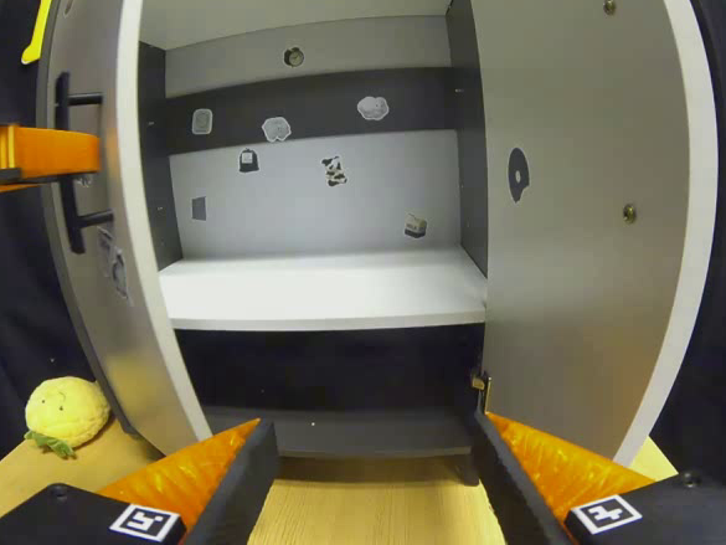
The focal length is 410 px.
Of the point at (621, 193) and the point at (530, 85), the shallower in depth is the point at (621, 193).
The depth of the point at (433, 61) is 53 cm.
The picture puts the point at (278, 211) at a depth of 62 cm.
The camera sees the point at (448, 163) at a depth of 58 cm.
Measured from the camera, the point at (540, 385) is 23 cm away.
